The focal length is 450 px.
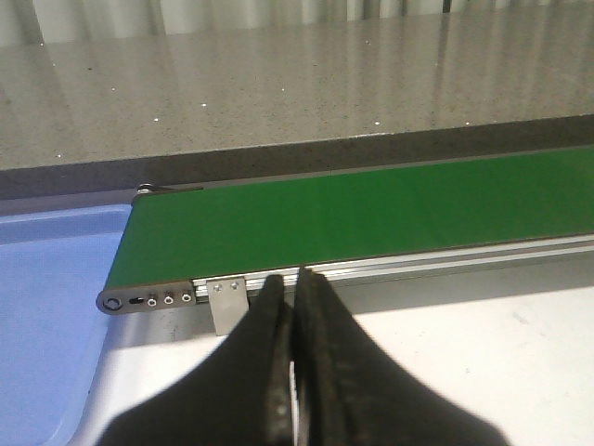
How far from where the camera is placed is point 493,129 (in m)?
0.565

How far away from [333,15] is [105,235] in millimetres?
791

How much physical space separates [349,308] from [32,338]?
303 millimetres

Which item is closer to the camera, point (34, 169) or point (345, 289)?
point (345, 289)

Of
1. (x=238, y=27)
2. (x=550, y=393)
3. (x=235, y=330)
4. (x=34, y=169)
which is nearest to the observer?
(x=235, y=330)

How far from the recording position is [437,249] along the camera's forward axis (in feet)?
1.337

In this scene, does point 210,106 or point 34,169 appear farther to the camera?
point 210,106

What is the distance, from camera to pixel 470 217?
17.38 inches

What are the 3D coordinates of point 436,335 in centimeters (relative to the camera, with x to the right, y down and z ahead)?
(12.6, 12.1, 41.4)

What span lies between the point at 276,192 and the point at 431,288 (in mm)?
191

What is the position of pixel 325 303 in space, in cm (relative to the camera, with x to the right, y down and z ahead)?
(0.6, 2.2, 10.1)

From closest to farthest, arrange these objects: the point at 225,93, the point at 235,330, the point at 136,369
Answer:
the point at 235,330 < the point at 136,369 < the point at 225,93

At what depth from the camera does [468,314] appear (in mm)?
432

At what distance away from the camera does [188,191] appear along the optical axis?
1.682 ft

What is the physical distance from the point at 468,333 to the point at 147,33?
100.2cm

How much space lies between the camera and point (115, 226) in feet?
1.871

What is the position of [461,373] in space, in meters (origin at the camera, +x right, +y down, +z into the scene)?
(0.136, 0.142, 0.380)

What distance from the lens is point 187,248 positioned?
42.9cm

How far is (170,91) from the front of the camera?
0.735 m

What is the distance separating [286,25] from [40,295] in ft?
2.760

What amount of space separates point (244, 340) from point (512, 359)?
374mm

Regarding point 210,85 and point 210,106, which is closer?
point 210,106

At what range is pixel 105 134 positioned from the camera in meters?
0.603
